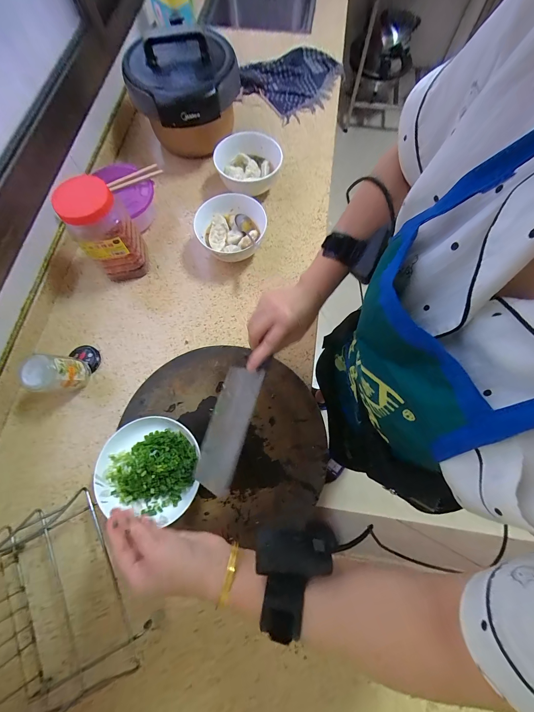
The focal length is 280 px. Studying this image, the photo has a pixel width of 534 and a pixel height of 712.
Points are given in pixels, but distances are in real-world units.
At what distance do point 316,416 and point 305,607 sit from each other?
288 mm

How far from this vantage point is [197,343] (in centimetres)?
60.7

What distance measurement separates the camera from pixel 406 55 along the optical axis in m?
1.810

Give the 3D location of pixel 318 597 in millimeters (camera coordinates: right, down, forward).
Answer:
(47, 219, 255)

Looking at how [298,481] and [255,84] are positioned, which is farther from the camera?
[255,84]

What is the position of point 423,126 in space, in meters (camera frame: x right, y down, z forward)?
(0.160, -0.235, 0.289)

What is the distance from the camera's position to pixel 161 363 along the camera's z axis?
23.43 inches

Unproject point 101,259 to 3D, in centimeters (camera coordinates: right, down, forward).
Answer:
(-34.1, -19.9, 58.1)

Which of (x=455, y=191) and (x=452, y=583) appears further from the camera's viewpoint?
(x=452, y=583)

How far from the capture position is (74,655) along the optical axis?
440 millimetres

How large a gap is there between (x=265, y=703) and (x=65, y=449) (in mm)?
527

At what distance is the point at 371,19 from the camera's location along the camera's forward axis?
1525 mm

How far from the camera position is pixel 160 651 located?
440mm

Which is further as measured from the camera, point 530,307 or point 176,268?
point 176,268

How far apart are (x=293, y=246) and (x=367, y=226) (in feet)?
1.039

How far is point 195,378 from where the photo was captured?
20.95 inches

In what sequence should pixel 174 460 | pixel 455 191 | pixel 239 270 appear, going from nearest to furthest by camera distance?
1. pixel 455 191
2. pixel 174 460
3. pixel 239 270

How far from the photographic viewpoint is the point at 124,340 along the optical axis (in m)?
0.610

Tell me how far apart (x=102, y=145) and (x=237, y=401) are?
2.777ft

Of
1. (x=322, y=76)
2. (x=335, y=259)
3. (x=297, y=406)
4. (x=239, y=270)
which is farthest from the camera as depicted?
(x=322, y=76)

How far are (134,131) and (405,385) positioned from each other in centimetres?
97.2

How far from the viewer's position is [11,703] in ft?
1.155

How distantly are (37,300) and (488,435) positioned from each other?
768mm
